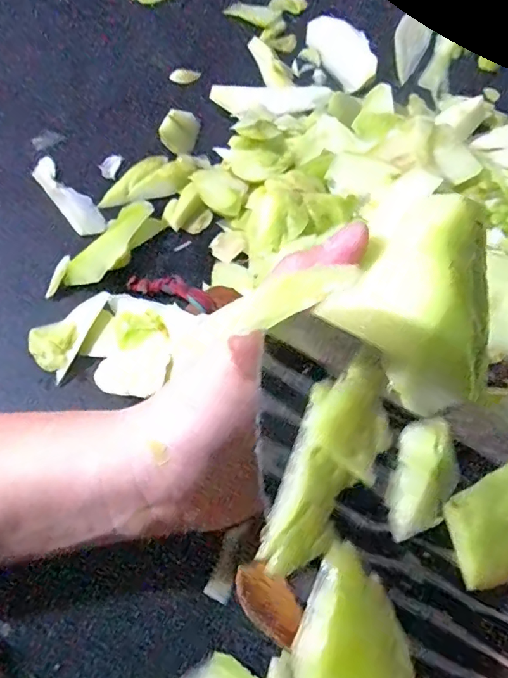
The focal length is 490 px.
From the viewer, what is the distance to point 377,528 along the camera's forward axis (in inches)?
4.99

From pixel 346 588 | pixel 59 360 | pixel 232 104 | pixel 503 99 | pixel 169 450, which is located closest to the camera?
pixel 346 588

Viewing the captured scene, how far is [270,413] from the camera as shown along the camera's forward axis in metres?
0.128

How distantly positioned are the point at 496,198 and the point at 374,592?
0.291 meters

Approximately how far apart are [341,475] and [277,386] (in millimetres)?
28

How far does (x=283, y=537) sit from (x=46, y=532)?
0.112 metres

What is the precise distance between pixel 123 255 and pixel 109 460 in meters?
0.174

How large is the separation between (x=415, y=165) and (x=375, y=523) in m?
0.274

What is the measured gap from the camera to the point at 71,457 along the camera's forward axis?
0.588 ft

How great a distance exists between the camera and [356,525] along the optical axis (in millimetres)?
126

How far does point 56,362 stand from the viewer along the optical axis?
11.09 inches

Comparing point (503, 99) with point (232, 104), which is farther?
point (503, 99)

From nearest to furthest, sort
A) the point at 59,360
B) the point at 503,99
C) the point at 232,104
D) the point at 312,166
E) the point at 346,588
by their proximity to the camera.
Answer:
1. the point at 346,588
2. the point at 59,360
3. the point at 312,166
4. the point at 232,104
5. the point at 503,99

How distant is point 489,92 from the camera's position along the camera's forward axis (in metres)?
0.457

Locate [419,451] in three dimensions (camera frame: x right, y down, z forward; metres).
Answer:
(0.045, 0.030, 0.134)

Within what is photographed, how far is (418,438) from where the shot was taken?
0.446 feet

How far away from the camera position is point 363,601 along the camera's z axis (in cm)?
11.6

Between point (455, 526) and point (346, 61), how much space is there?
444 mm

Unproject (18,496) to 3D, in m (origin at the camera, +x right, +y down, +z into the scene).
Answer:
(-0.084, 0.056, 0.177)

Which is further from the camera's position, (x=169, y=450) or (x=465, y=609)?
(x=169, y=450)

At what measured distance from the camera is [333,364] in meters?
0.137

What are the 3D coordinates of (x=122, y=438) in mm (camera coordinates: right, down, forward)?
(-48, 36, 180)

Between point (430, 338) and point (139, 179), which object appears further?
point (139, 179)
